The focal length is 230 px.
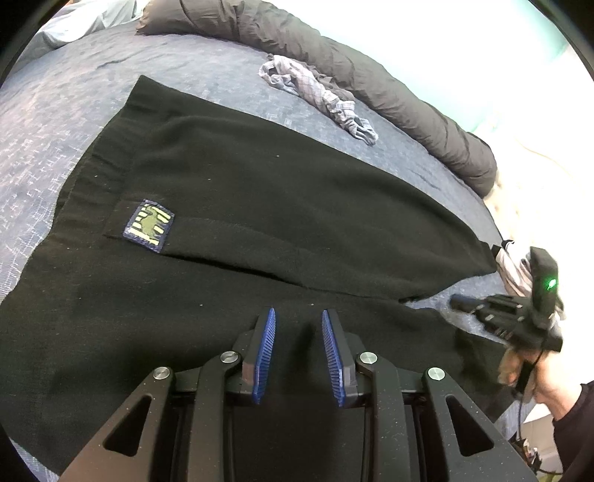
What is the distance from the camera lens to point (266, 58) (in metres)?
0.50

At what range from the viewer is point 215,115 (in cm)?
19.9

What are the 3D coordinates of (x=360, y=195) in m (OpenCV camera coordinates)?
(0.075, -0.069, 0.262)

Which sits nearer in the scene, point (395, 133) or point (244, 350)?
point (244, 350)

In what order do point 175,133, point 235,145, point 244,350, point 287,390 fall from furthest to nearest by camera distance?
point 235,145
point 175,133
point 287,390
point 244,350

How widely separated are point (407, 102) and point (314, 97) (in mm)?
579

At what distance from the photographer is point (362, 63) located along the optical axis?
24.12 inches

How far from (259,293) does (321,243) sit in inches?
2.91

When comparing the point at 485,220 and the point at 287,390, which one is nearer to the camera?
the point at 287,390

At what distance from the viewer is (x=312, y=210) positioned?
0.20m

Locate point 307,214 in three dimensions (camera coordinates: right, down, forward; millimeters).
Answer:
(8, -33, 196)

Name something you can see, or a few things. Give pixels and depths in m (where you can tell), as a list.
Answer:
- rolled grey duvet (371, 85): 0.632 m
- pale pillow (93, 19)
- blue-grey bedsheet (56, 122)
- crumpled checked cloth (319, 96): 0.379 m

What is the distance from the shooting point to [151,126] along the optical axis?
0.493ft

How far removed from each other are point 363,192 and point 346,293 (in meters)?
0.14

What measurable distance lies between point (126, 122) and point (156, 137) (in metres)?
0.04

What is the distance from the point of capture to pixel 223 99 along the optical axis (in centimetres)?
26.4

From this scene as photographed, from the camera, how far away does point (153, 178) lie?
0.448 ft

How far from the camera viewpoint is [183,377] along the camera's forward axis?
6.6 cm
